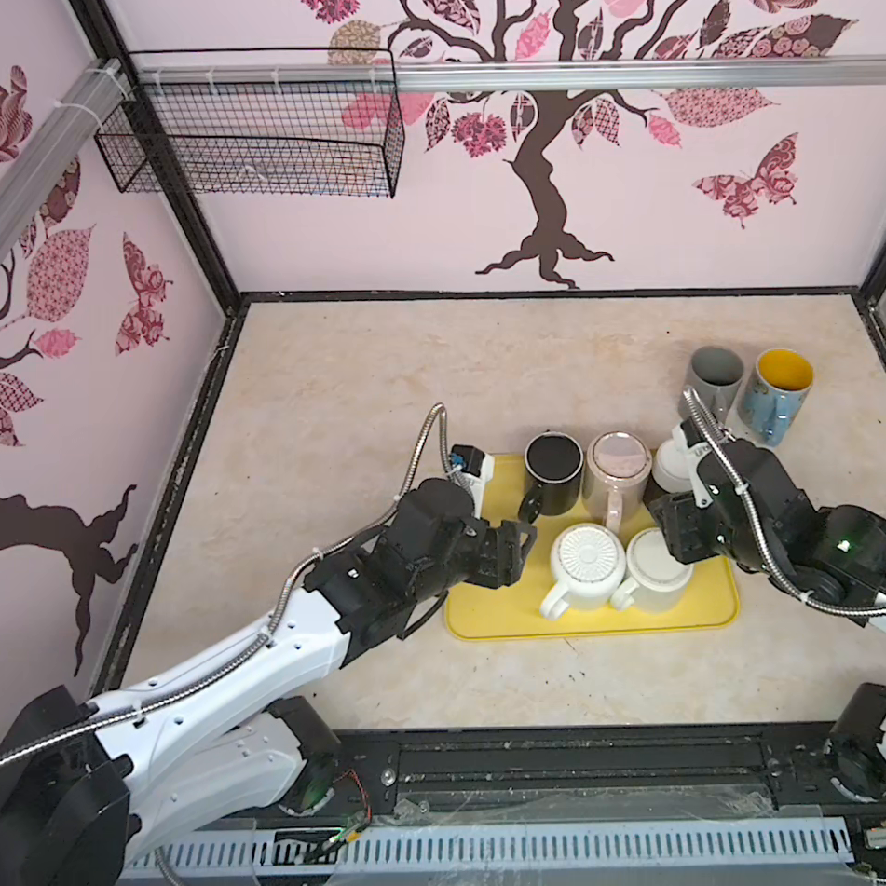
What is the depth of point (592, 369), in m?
1.133
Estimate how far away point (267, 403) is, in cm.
108.8
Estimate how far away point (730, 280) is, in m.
1.261
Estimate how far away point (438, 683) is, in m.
0.822
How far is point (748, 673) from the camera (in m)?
0.827
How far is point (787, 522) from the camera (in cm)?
57.5
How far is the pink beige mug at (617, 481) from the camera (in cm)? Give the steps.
Actual size ≈ 13.2 cm
Edges: (617, 429), (617, 533)
Size in pixels = 533 − 429 = 104 px
Focal length ≈ 680 px
Depth = focal length × actual size ÷ size in pixels = 680 × 13.2 ÷ 104 = 86.3 cm
